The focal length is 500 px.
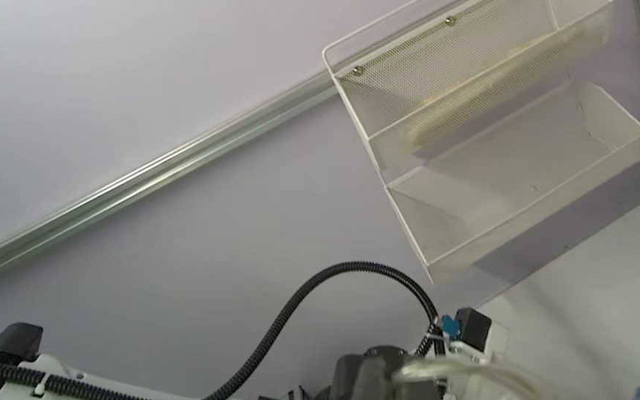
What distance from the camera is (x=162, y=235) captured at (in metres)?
0.703

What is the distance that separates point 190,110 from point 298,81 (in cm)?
14.0

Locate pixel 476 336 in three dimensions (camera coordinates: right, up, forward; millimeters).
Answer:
(154, -119, 493)

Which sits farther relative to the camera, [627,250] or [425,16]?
[627,250]

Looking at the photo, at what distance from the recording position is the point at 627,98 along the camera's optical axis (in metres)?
0.719

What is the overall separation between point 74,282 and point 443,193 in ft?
1.616

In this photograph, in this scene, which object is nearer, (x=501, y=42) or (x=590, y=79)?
(x=501, y=42)

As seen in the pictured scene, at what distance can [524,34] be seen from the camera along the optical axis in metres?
0.635

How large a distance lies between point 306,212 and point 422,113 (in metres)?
0.243

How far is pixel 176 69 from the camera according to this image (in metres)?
0.633

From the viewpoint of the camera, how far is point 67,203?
2.243 ft

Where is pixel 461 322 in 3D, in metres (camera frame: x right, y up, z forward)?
(0.145, -0.111, 0.511)

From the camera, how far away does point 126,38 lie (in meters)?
0.613

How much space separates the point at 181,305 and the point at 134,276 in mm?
72

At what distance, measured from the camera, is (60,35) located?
0.605 meters

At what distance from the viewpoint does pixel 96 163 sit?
2.190 ft

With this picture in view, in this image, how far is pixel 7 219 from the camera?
0.685m

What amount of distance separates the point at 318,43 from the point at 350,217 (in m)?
0.234

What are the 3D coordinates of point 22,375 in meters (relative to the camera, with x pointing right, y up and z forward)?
(-0.206, -0.110, 0.414)

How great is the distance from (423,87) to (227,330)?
42.2 cm

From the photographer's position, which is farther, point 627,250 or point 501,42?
point 627,250
